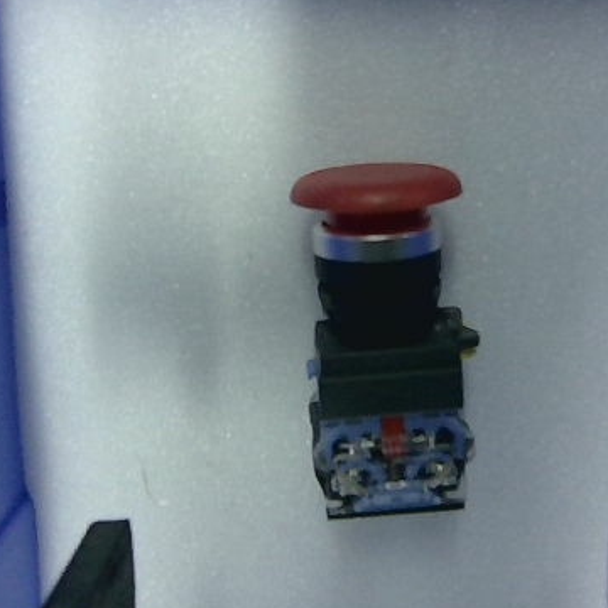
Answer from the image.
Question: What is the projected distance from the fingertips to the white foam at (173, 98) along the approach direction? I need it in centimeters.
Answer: about 4 centimeters

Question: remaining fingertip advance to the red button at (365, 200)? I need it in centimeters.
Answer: about 1 centimeter

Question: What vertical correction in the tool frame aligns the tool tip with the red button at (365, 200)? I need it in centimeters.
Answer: up by 7 centimeters

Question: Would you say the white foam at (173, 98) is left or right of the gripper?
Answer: left

